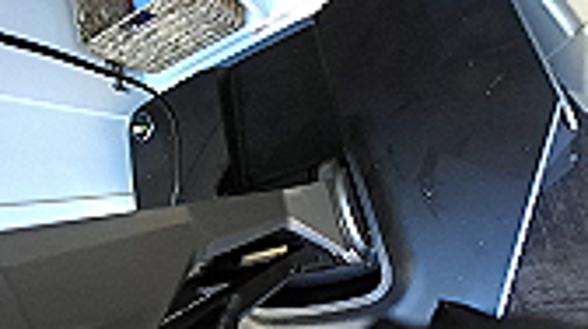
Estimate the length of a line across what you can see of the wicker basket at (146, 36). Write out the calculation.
Real size ≈ 30.1 cm
Edge pixels: (82, 36), (222, 36)
Apparent size = 222 − 82 = 140 px
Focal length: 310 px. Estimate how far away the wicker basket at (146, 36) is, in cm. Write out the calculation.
Distance = focal length × real size ÷ apparent size = 310 × 30.1 ÷ 140 = 66.7 cm
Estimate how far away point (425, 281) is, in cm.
35.0
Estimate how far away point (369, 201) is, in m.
0.36
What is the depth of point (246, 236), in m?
0.20
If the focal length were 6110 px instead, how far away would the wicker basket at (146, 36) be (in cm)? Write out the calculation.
Distance = focal length × real size ÷ apparent size = 6110 × 30.1 ÷ 140 = 1313.7 cm
